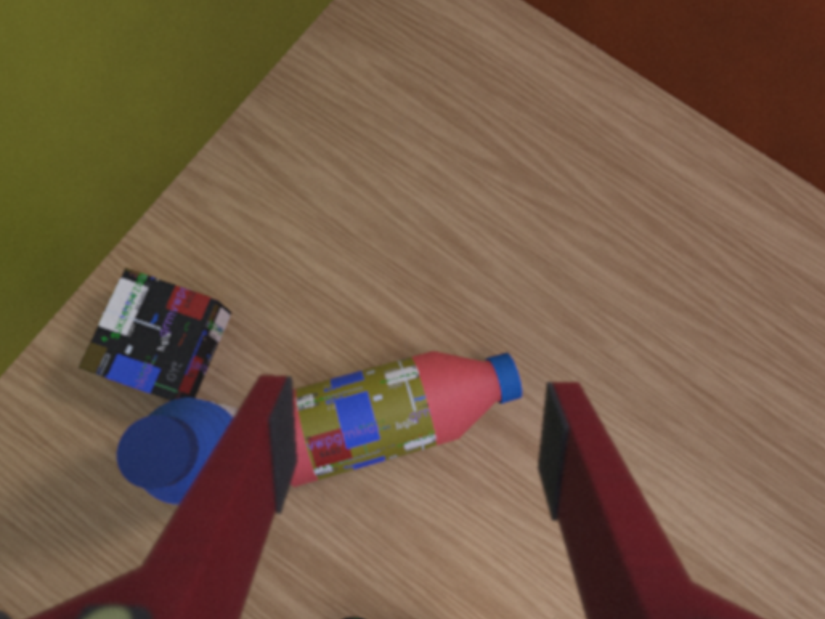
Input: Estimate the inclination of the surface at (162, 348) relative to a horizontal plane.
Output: 0°
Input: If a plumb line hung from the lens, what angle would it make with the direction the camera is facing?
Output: 13°
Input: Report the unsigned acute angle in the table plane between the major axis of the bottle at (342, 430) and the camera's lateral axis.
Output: 16°
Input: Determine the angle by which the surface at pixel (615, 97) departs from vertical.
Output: 90°
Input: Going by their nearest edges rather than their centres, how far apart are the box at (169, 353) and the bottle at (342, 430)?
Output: 5.1 cm
